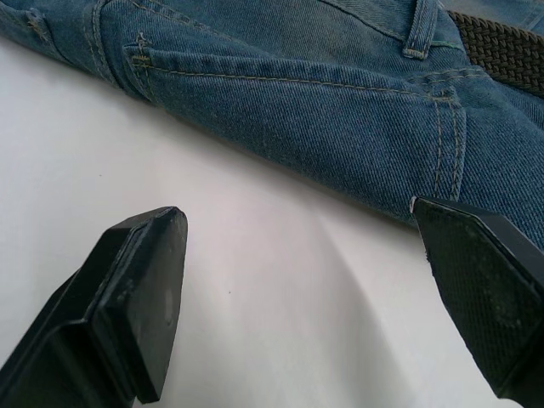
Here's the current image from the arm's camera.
For this photo, is the spot at (266, 231) or the spot at (492, 225) closer to the camera? Answer: the spot at (492, 225)
How far does the camera sit from the spot at (280, 97)? Report lengths in mm. No need to be exact. Say it as you would aloud. Answer: one hundred thirty-four millimetres
Can you see whether the spot at (179, 235) or the spot at (152, 48) is farther from the camera? Answer: the spot at (152, 48)
please estimate depth for the spot at (520, 327)
Report lengths in mm. No need to be exact. Say it as you would aloud. Answer: fifty-eight millimetres
How long would a straight line from the spot at (280, 97) to the spot at (314, 65) be? Report lengths in mm. No need to be exact. Say it as you would aloud. Answer: twenty millimetres
